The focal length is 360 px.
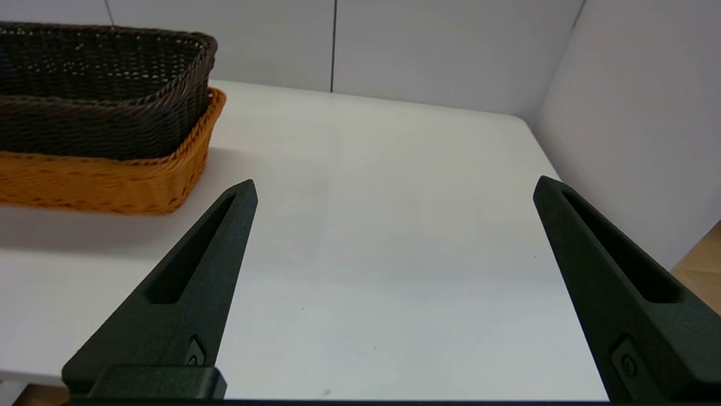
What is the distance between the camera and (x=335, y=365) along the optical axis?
274mm

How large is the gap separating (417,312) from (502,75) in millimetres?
474

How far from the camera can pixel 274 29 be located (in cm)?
60.5

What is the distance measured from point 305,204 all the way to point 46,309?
0.243m

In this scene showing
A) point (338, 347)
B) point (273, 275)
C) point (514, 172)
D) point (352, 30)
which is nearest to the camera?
point (338, 347)

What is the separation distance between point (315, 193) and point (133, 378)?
376 mm

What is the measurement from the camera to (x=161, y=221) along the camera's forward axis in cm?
37.6

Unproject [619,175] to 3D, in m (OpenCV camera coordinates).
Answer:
(0.313, -0.036, 0.437)

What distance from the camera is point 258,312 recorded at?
304mm

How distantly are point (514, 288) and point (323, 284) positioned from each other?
0.182 meters

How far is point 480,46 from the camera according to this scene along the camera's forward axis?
59.1cm

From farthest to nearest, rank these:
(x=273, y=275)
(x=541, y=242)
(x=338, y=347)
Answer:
(x=541, y=242) > (x=273, y=275) > (x=338, y=347)

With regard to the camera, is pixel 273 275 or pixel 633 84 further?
pixel 633 84

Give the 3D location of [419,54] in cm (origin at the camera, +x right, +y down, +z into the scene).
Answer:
(9.7, -25.2, 60.9)

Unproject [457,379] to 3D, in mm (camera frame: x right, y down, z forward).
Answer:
(72, 132, 273)

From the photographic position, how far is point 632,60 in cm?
43.4

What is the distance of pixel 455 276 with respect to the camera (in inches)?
13.86

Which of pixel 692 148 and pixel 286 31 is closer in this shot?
pixel 692 148

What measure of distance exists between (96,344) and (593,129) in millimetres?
575

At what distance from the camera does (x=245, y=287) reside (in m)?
0.322

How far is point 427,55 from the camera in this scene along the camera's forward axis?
0.609 meters

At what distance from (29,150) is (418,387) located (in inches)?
15.78

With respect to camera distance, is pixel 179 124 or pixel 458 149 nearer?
pixel 179 124
